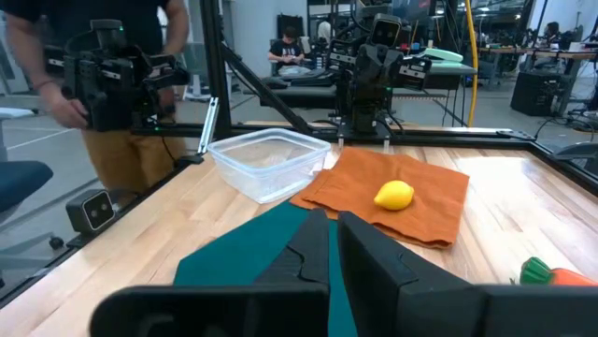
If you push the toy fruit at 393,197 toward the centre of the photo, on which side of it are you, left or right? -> right
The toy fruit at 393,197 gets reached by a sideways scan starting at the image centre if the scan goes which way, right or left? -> right
